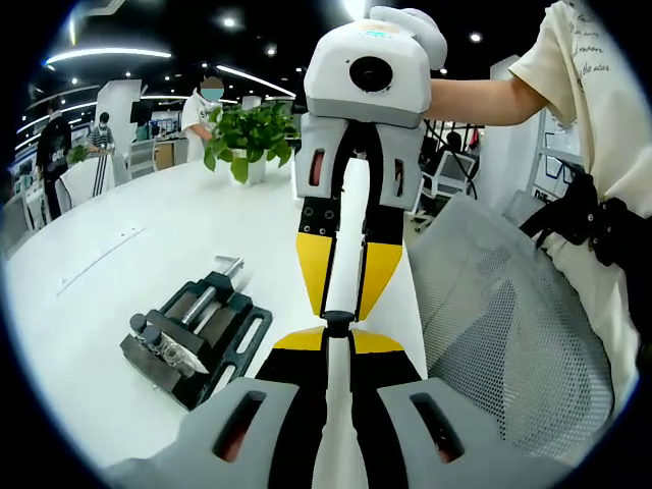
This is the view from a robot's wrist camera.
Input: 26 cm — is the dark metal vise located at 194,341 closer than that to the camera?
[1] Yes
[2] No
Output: 1
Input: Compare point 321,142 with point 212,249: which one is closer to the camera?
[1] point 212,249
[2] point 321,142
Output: 2
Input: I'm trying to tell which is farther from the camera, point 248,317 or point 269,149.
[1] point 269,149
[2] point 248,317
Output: 1
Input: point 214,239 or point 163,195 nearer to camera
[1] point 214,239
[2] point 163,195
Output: 1
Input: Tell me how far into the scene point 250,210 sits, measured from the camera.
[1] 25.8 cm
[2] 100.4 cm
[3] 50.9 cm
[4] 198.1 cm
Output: 3
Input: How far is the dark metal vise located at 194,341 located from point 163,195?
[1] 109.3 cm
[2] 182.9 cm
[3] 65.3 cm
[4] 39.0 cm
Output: 3
